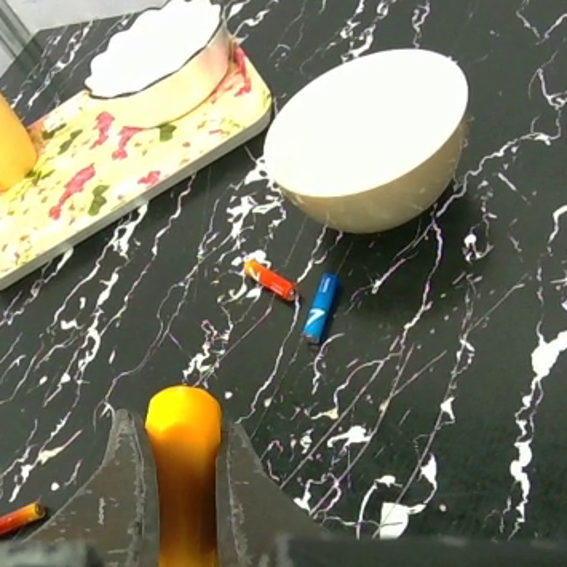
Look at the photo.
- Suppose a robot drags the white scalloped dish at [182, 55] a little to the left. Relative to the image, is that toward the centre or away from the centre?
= away from the centre
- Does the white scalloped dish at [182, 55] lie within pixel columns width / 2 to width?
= no
